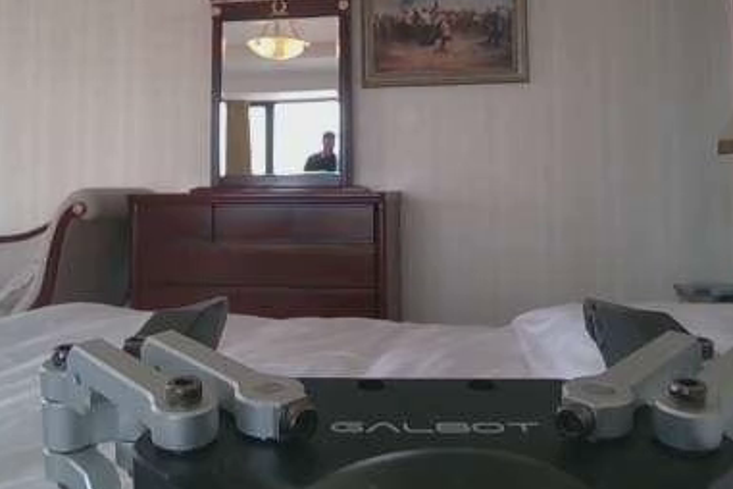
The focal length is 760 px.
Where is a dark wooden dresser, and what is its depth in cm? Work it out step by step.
Location: (285, 251)
Endpoints: (131, 254), (397, 254)
Size in the image = 397 - 131 = 266 px
True size: about 114.6 cm
Distance from the camera = focal length * true size / size in the image = 760 * 114.6 / 266 = 327.4 cm
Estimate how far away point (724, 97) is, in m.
3.343
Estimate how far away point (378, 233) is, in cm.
310.1
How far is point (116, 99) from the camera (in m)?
3.798
